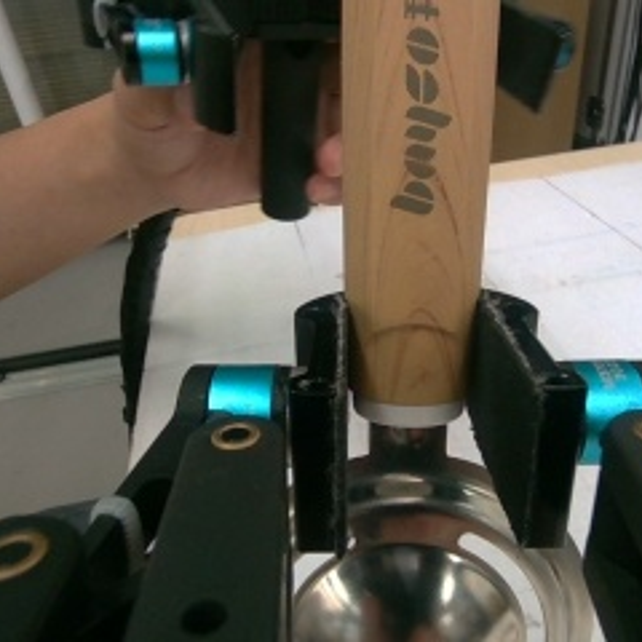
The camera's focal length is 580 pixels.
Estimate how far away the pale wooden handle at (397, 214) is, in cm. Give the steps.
True size: about 2.2 cm
Edge pixels: (346, 214), (482, 214)
Size in pixels = 482 - 346 = 136 px
Distance = focal length * true size / size in pixels = 580 * 2.2 / 136 = 9.4 cm
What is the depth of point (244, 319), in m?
0.419
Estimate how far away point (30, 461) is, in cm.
132.5
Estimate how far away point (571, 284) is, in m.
0.416
